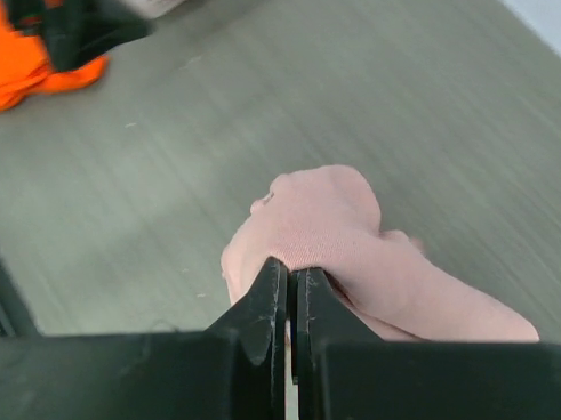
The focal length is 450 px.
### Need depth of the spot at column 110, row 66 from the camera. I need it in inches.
The spot at column 110, row 66 is at a depth of 23.9 in.

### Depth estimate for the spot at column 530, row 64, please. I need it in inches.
The estimated depth of the spot at column 530, row 64 from the camera is 21.3 in.

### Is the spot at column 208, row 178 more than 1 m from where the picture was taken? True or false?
false

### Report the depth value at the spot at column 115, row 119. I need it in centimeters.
From the lens, the spot at column 115, row 119 is about 58.6 cm away.

